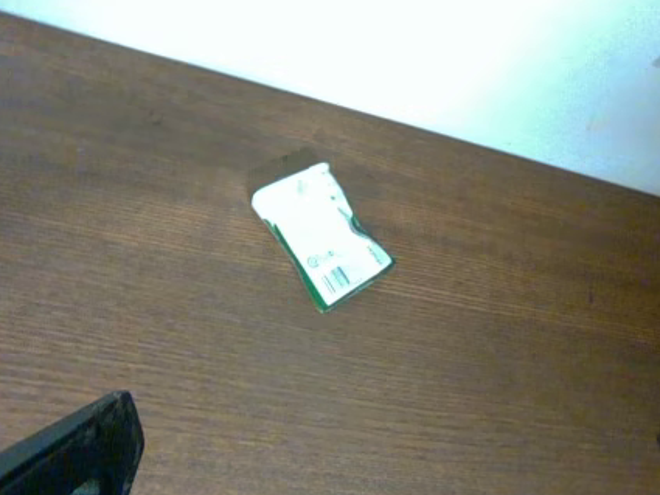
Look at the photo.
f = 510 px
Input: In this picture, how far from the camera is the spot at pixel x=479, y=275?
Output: About 36.9 centimetres.
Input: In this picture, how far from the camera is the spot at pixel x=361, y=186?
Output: About 37.7 centimetres.
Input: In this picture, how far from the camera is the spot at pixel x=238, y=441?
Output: About 29.3 centimetres.
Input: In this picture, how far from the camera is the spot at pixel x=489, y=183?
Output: About 40.5 centimetres.
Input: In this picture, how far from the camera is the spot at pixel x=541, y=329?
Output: About 36.3 centimetres.
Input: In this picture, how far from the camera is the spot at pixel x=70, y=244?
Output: About 31.6 centimetres.
